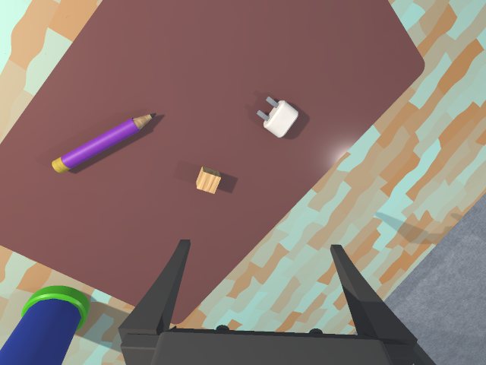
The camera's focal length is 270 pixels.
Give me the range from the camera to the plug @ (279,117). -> approx. 36.7 centimeters
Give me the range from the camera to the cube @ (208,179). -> approx. 37.8 centimeters
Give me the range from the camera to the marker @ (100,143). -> approx. 33.9 centimeters
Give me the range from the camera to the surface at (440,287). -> approx. 165.2 centimeters
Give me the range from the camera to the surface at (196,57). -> approx. 34.2 centimeters
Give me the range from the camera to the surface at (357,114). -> approx. 41.6 centimeters
